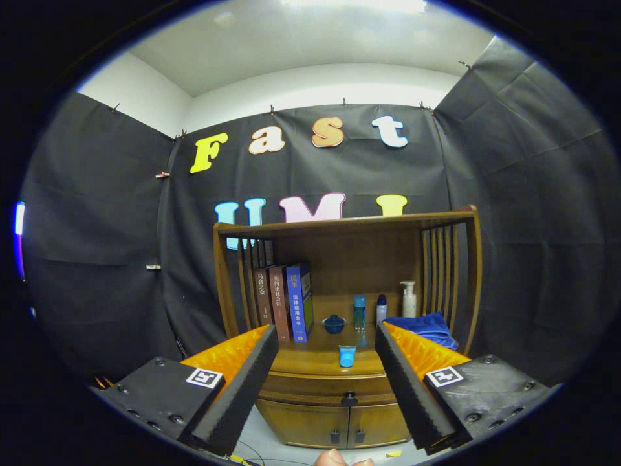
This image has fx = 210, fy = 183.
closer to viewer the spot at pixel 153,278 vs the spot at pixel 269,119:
the spot at pixel 153,278
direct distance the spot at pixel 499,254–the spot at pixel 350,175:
35.2 in
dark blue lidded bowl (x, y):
334,324
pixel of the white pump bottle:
408,298
